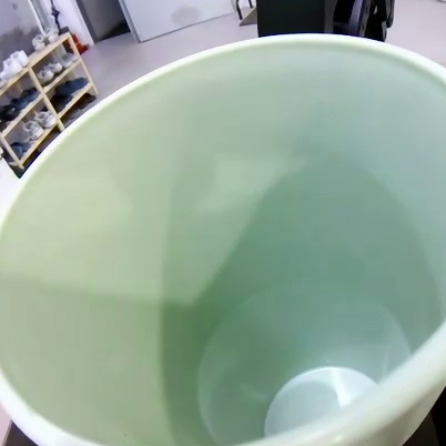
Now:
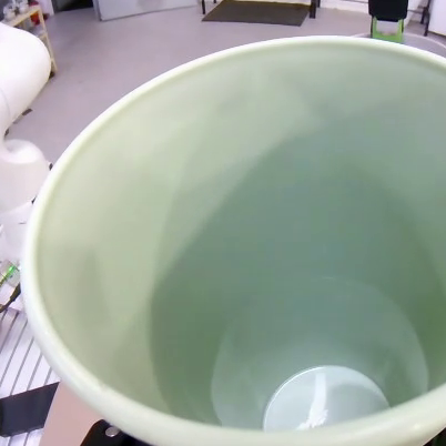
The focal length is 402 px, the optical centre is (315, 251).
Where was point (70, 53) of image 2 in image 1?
[109, 77]
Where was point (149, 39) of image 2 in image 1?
[187, 51]
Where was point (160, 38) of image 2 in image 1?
[198, 48]
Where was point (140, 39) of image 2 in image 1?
[178, 52]
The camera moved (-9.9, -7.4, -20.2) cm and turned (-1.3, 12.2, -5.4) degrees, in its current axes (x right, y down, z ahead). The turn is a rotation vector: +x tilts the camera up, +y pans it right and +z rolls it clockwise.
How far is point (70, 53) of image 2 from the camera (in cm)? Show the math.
In image 1: (109, 77)
Lens distortion: too large to triangulate
Depth by eye ≈ 266.1 cm
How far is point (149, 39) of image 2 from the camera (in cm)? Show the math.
In image 1: (187, 51)
Lens distortion: too large to triangulate
Depth by eye ≈ 275.1 cm
